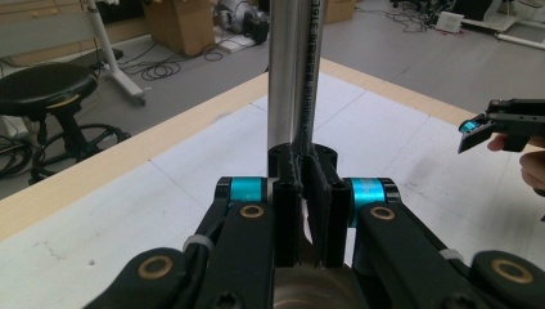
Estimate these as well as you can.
Operator: What depth does the camera see point (504, 90) at, in m? Number only.
Robot: 1.92
Operator: quick check: point (460, 48) or point (324, 184) closer to cam?
Robot: point (324, 184)
Operator: How much distance separates the camera from point (139, 165), in m? Number only.
Robot: 0.38
Operator: camera to point (242, 207) distance pls
Give it in m. Number only.
Robot: 0.07
Operator: What's the depth of point (415, 53) in this frame, in m? Number only.
Robot: 2.36
Operator: What is the true 3D distance from point (104, 18) to point (415, 53), in m? Number only.
Robot: 2.54
Operator: How far does point (104, 18) lie from the point of view of this shot, in m? Number only.
Robot: 2.15
